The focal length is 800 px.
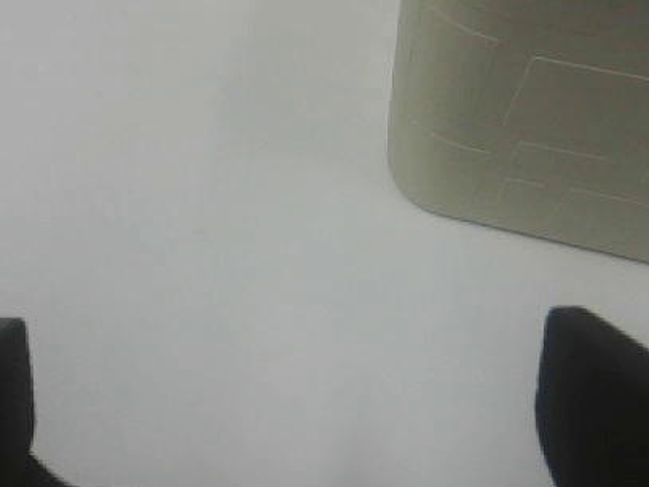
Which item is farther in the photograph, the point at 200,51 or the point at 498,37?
the point at 200,51

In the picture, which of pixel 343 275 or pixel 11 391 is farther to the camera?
pixel 343 275

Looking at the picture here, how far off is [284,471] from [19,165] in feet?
0.620

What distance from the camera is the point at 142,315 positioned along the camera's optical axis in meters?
0.345

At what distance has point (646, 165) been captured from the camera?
0.304 m

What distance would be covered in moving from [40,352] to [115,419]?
44mm

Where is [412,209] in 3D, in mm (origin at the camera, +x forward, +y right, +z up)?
(379, 41, 16)

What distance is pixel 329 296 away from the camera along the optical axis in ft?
1.165

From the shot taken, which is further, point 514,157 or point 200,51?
point 200,51

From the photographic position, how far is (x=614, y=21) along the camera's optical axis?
24.3 centimetres

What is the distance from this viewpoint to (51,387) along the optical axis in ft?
1.078

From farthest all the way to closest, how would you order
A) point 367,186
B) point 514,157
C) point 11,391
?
1. point 367,186
2. point 514,157
3. point 11,391

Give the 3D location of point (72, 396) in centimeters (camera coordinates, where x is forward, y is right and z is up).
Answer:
(32.7, -10.2, -6.2)

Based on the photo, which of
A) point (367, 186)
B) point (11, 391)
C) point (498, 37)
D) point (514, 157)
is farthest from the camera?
point (367, 186)

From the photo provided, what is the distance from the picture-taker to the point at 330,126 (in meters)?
0.399

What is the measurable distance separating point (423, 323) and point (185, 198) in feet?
0.403

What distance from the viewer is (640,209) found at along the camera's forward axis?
333 millimetres

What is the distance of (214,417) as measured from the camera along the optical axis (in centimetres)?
32.8

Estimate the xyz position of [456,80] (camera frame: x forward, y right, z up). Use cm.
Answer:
(29.0, 4.8, 5.9)

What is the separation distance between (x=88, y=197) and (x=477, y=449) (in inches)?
7.99

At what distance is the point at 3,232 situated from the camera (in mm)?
359

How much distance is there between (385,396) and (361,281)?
0.168 feet

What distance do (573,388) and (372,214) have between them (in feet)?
0.869
